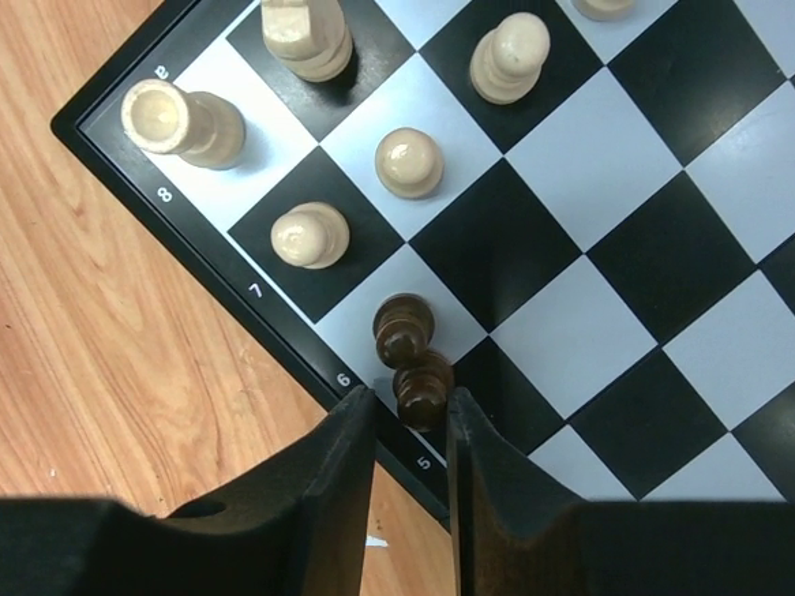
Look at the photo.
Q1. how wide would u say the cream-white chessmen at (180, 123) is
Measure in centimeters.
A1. 1.2 centimeters.

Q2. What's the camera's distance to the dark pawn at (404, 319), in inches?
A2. 5.4 inches.

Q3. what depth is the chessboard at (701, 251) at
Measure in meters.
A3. 0.148 meters.

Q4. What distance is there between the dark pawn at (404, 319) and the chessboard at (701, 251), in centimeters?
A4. 7.7 centimeters.

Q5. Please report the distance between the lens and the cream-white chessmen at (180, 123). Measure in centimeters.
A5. 10.9 centimeters.

